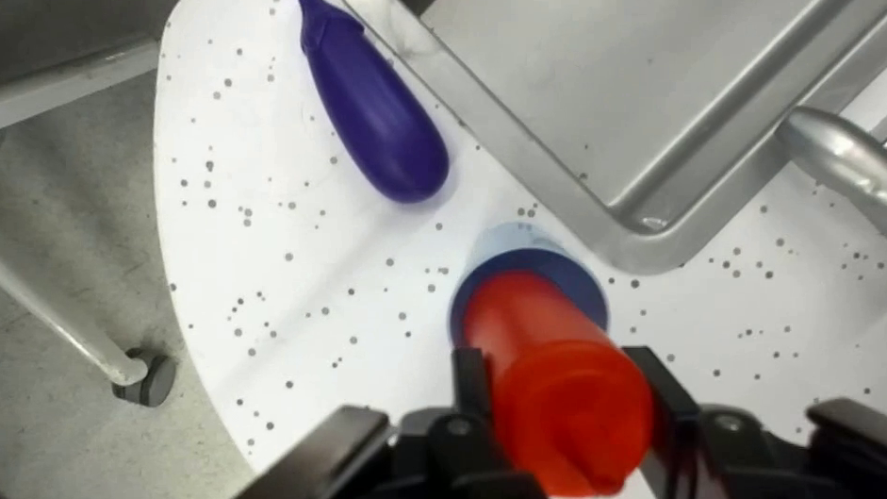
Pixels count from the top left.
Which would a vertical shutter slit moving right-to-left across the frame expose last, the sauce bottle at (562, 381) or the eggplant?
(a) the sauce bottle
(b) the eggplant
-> (b)
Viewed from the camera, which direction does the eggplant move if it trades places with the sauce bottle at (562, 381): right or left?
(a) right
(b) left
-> (a)
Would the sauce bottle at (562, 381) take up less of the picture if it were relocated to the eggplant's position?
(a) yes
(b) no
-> (a)
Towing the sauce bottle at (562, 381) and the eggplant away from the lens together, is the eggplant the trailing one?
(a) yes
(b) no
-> (b)
